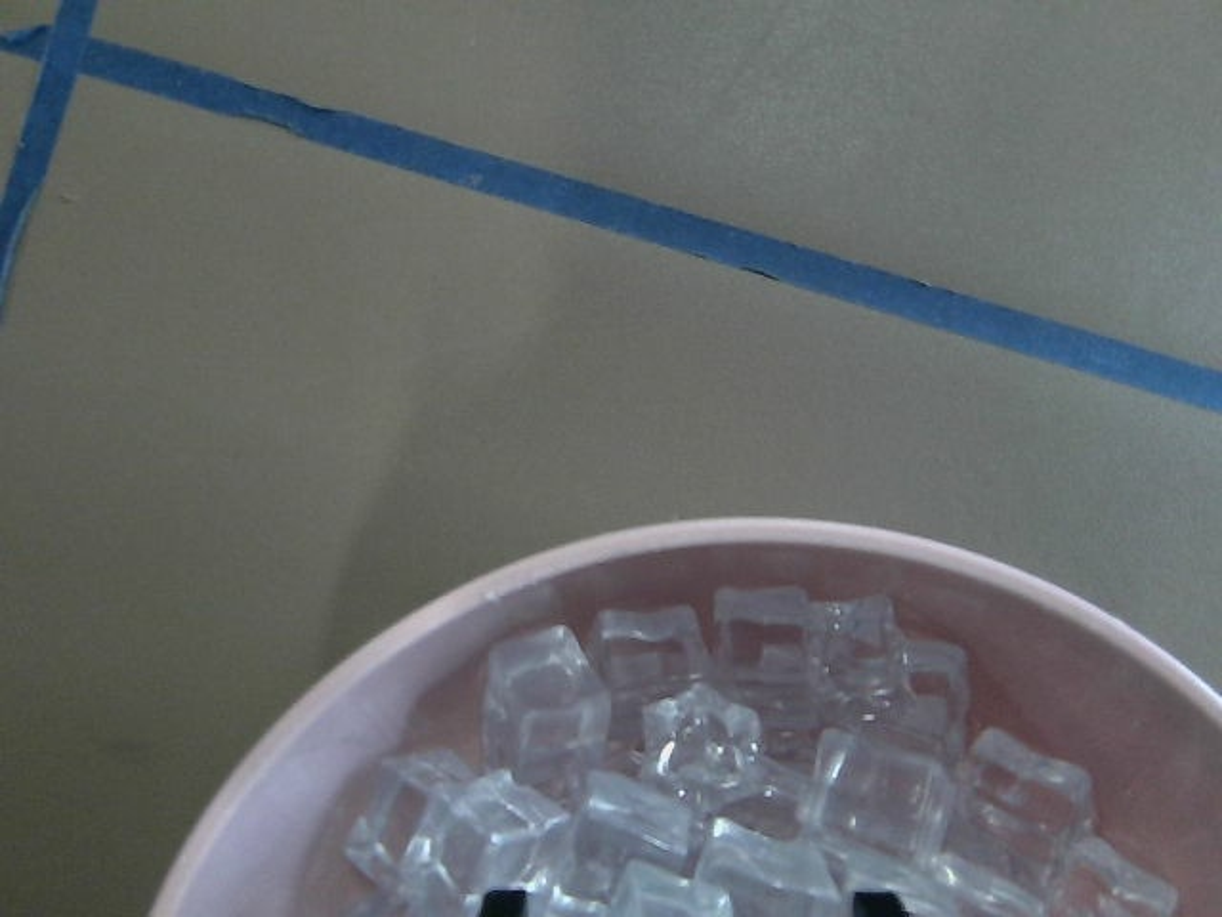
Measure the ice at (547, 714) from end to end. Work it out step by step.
Real span ≈ 3.3 cm
Edge pixels: (547, 629), (547, 789)
Span in pixels = 789 − 629 = 160 px
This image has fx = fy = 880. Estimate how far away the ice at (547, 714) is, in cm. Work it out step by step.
Depth = focal length × real span ÷ span in pixels = 880 × 3.3 ÷ 160 = 18.1 cm
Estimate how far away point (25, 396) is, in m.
0.232
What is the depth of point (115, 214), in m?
0.230
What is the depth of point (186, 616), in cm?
23.2
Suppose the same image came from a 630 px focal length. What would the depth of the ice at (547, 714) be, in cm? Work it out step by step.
Depth = focal length × real span ÷ span in pixels = 630 × 3.3 ÷ 160 = 13.0 cm
